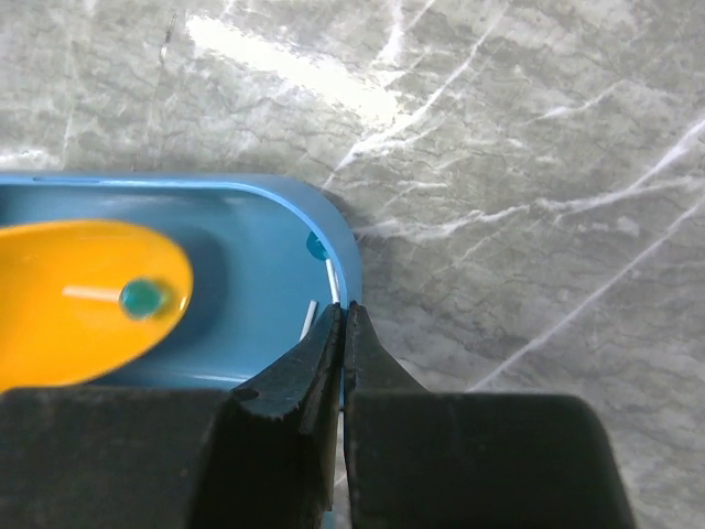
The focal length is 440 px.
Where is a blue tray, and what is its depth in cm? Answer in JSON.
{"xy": [243, 226], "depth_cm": 17.5}
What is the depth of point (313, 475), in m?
0.07
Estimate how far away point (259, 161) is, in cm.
18.2
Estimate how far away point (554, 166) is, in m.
0.16
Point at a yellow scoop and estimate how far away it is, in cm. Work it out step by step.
Location: (79, 280)
Endpoints: (96, 220), (96, 376)
Size in pixels = 376 - 220 = 156 px
Physical size ≈ 5.7 cm
Depth = focal length · physical size / size in pixels = 440 · 5.7 / 156 = 16.1 cm
